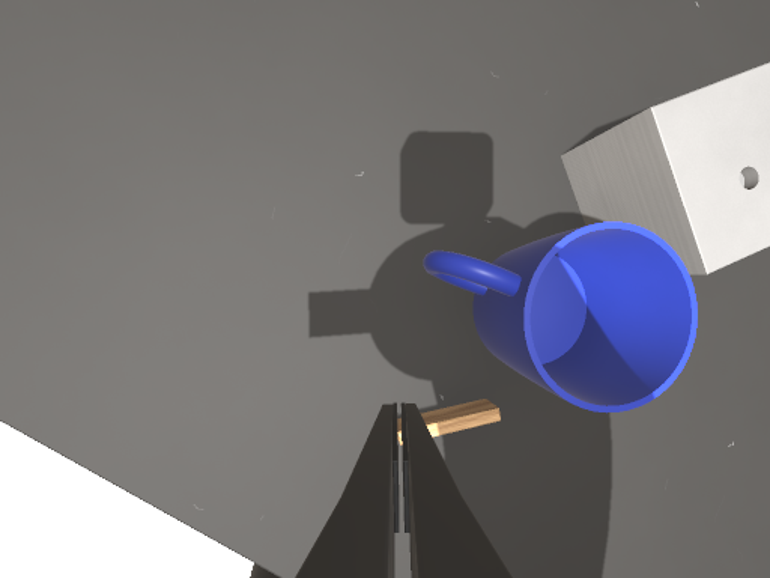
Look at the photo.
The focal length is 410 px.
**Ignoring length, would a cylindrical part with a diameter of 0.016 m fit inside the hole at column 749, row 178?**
no

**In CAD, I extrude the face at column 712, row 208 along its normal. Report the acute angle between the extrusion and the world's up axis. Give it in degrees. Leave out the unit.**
0

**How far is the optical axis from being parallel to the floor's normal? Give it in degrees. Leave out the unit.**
8

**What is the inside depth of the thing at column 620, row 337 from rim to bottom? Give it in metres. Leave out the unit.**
0.064

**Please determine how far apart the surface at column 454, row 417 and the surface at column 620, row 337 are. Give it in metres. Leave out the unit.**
0.093

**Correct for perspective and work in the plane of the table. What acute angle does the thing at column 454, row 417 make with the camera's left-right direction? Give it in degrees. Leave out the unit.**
10

